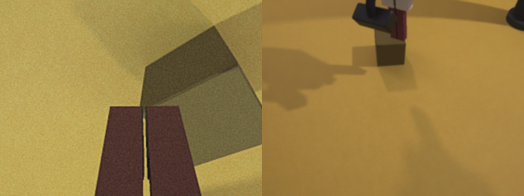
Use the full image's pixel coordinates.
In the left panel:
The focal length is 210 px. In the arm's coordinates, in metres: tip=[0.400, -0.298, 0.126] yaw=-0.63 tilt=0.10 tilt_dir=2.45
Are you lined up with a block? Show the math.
Block: pixel (209, 98)
Where the gripper would land: (152, 40)
Gap right in the picture ≈ 0.034 m
Gap up in the picture ≈ -0.010 m
Picture right, in the arm's axes = (cos(yaw), sin(yaw)) = (cos(-0.63), sin(-0.63)) = (0.808, -0.589)
Picture up, in the arm's axes = (-sin(yaw), cos(yaw)) = (0.589, 0.808)
Move = gap right · picture right + gap up · picture up = 0.034 · (0.808, -0.589) + (-0.010) · (0.589, 0.808) = (0.022, -0.028) m
Target = tip + move = (0.400, -0.298) + (0.022, -0.028) = (0.422, -0.326) m
Distance to move = √(0.022² + (-0.028)²) = 0.036 m
Lined up (within 0.02 m)? 0.036 ≥ 0.02, so no
